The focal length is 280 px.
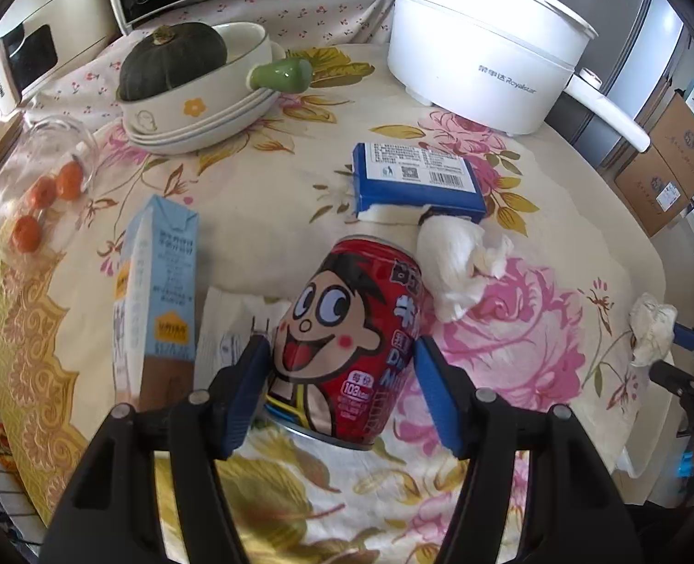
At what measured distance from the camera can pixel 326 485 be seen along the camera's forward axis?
0.412 feet

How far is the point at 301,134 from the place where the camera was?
21.8 centimetres

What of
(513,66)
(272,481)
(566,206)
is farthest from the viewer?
(566,206)

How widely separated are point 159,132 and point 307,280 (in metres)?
0.170

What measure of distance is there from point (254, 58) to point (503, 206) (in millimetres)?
235

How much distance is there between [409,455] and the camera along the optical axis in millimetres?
135

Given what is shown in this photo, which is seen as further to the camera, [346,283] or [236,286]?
[236,286]

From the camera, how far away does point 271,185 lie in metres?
0.195

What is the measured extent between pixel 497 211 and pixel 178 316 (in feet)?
0.774

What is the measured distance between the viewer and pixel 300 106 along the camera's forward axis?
236 mm

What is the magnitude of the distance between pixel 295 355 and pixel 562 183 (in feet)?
1.070

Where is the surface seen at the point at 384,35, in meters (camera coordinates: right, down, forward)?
(0.064, -0.395, 0.324)

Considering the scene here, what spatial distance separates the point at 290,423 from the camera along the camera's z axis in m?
0.092

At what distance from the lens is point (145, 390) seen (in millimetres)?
91

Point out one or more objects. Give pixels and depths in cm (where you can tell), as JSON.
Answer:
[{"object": "crumpled white tissue", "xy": [458, 261], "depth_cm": 14.4}, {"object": "dark green squash", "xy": [173, 58], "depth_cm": 13.1}, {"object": "floral tablecloth", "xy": [270, 229], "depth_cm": 18.2}, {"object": "glass jar", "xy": [35, 183]}, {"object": "red drink can", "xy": [348, 334], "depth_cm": 10.3}, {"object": "light blue carton", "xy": [160, 280], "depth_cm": 11.7}]

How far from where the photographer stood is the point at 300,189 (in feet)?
0.640

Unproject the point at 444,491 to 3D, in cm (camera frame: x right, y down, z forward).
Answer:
(5.8, 12.4, 12.6)

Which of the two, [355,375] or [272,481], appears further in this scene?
[272,481]
